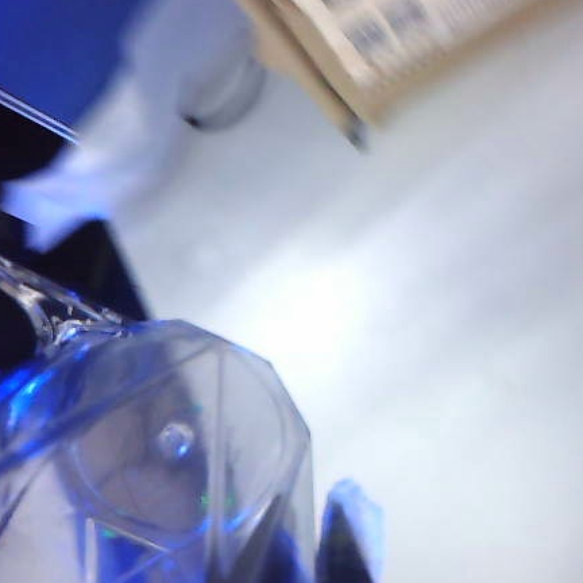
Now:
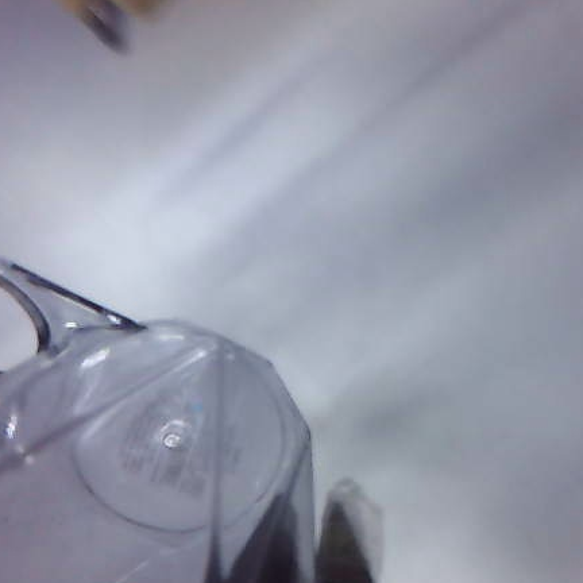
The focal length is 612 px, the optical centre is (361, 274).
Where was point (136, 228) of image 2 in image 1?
[375, 259]
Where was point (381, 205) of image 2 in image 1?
[545, 231]
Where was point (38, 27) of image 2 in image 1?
[310, 140]
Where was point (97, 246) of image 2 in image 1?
[349, 272]
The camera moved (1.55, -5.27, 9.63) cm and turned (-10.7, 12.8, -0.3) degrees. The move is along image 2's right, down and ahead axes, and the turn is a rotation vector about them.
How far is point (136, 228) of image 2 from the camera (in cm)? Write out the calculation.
In image 1: (375, 259)
Lens distortion: small
Without the rotation = (375, 259) rotated by (10.7, -12.8, 0.3) degrees = (235, 140)
Shift in x = 235 − 136 = 99 px
Pixels from centre = 235 − 361 = -126 px
Depth = (focal length × move right − pixels from centre × move ahead) ÷ shift = (612 × 1.55 − (-126) × 9.63) ÷ 99 = (948.6 − (-1213.38)) ÷ 99 = 2161.98 ÷ 99 = 21.8 cm
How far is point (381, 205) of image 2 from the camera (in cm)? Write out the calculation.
In image 1: (545, 231)
Lens distortion: small
Without the rotation = (545, 231) rotated by (10.7, -12.8, 0.3) degrees = (407, 118)
Shift in y = 118 − 205 = -87 px
Pixels from centre = 118 − 274 = -156 px
Depth = (focal length × move down − pixels from centre × move ahead) ÷ shift = (612 × (-5.27) − (-156) × 9.63) ÷ (-87) = (-3225.24 − (-1502.28)) ÷ (-87) = -1722.96 ÷ (-87) = 19.8 cm
